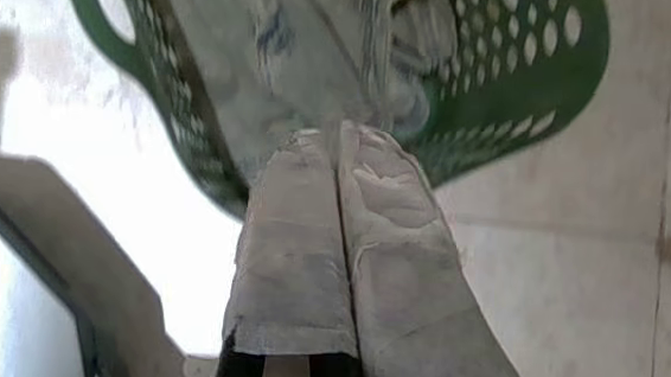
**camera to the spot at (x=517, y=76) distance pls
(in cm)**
54.8 cm

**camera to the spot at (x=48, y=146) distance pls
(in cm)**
69.7 cm

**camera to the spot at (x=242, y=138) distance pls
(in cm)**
67.7 cm

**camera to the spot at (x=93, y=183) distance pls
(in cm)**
70.1 cm

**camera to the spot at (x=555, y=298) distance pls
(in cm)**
76.4 cm

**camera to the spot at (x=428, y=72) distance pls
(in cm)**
66.6 cm

